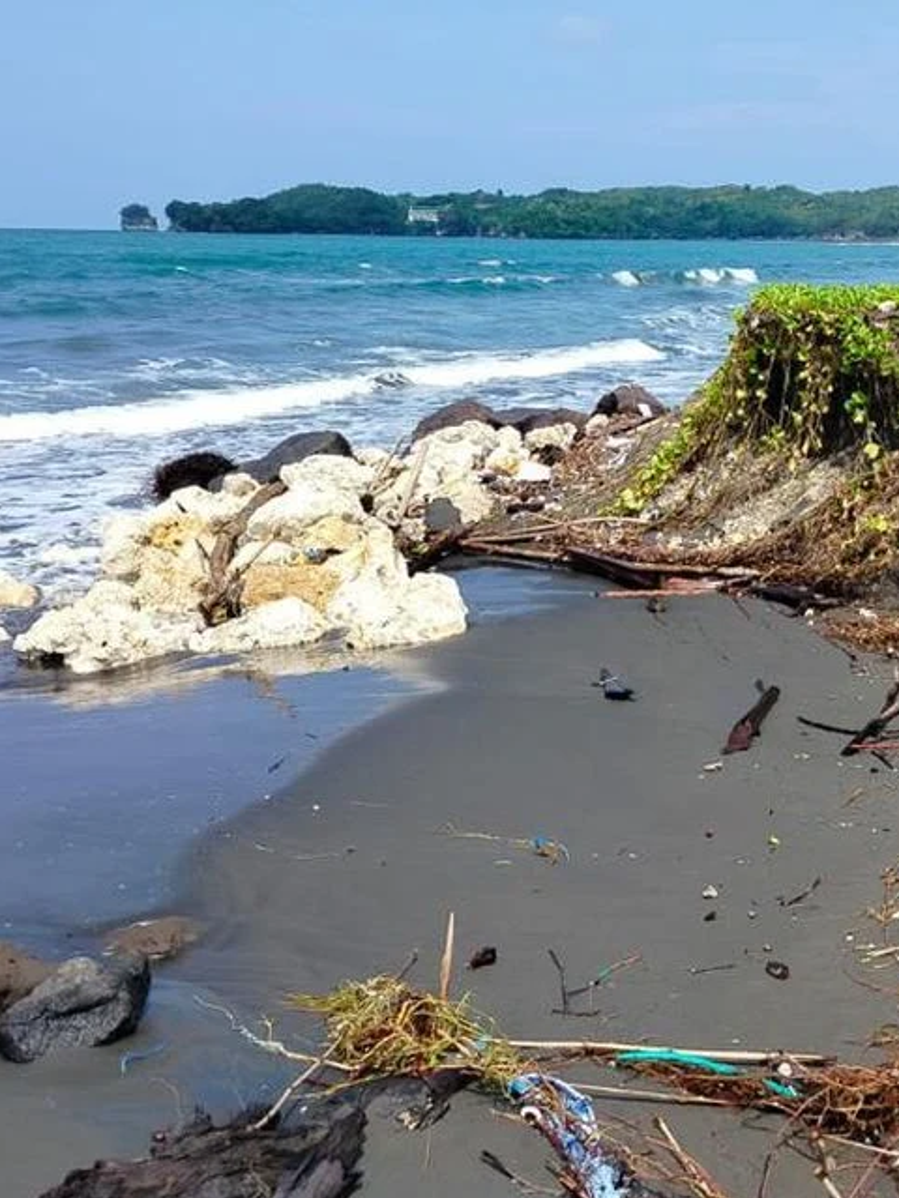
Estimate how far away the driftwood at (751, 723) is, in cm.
681.6
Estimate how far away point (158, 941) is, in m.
5.164
